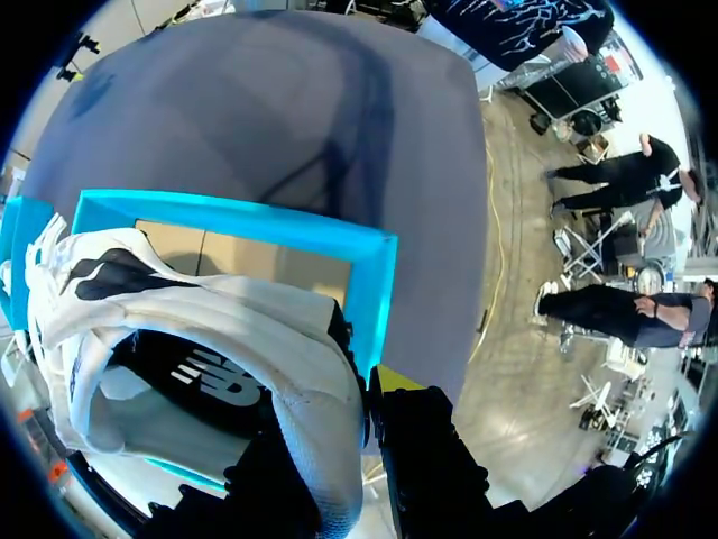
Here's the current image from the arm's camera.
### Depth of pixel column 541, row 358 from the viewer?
around 148cm

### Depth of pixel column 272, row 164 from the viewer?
around 30cm

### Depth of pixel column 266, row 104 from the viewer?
around 30cm

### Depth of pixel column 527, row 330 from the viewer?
around 143cm

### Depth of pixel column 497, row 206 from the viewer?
around 136cm

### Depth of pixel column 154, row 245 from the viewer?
around 25cm

